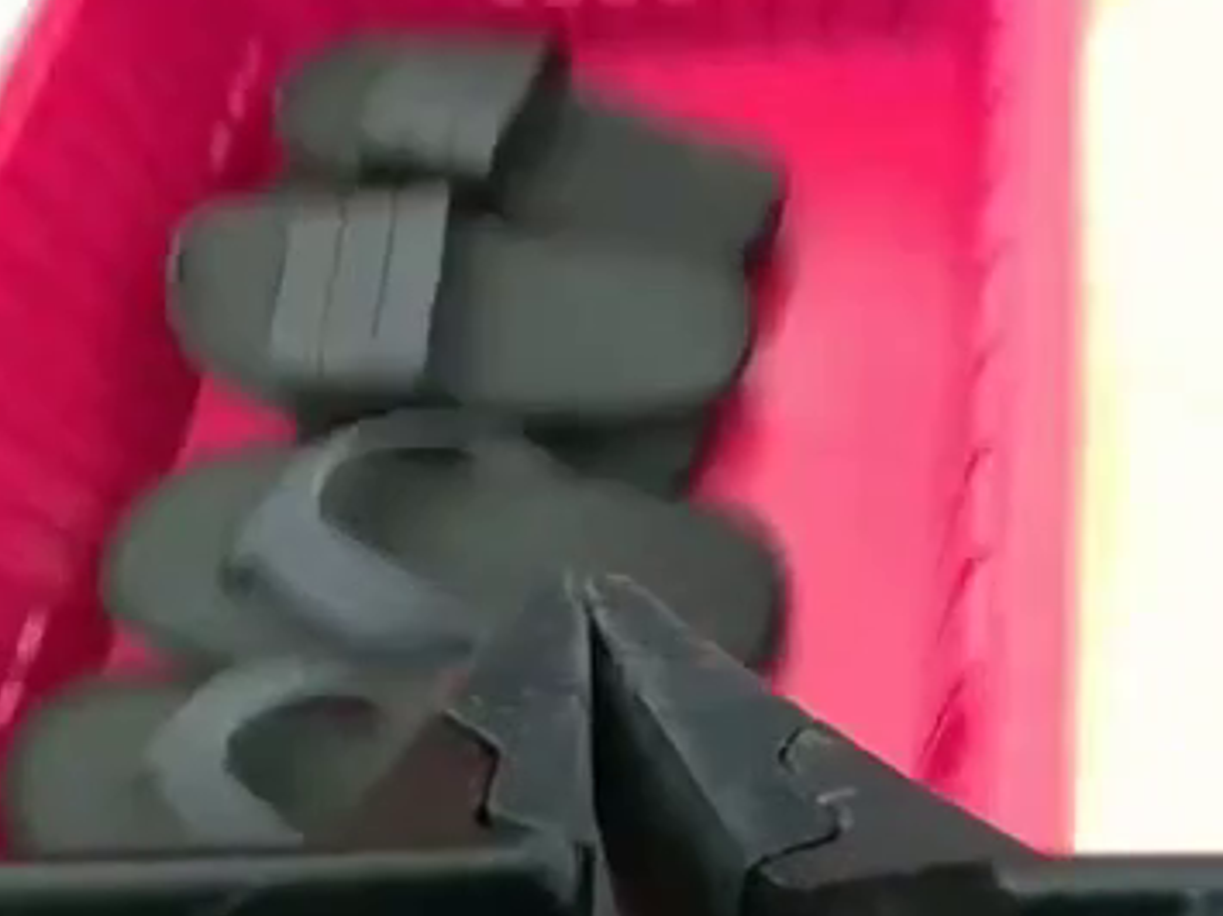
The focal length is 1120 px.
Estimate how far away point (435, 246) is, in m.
0.49
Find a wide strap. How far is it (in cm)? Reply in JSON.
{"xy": [366, 239], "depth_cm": 50.4}
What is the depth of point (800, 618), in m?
0.48
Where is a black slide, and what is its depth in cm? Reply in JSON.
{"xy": [349, 545], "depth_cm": 43.1}
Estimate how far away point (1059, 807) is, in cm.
25.7
